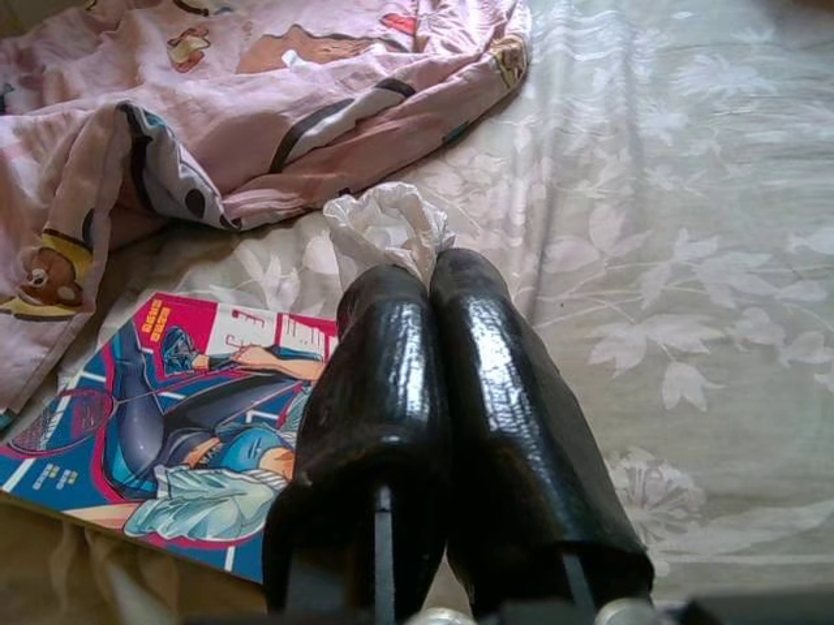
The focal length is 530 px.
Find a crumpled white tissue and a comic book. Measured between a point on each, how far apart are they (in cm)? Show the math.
Crumpled white tissue: pixel (390, 220), depth ~ 12.1 cm
Comic book: pixel (170, 417), depth ~ 27.6 cm
Gap across the image ~ 14.6 cm
Depth gap = 27.6 - 12.1 = 15.5 cm
Straight-line distance = sqrt(gap across the image**2 + depth gap**2) = sqrt(14.6**2 + 15.5**2) = 21.3 cm
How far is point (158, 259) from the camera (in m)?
0.386
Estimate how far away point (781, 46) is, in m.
0.529
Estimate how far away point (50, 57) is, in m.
0.651
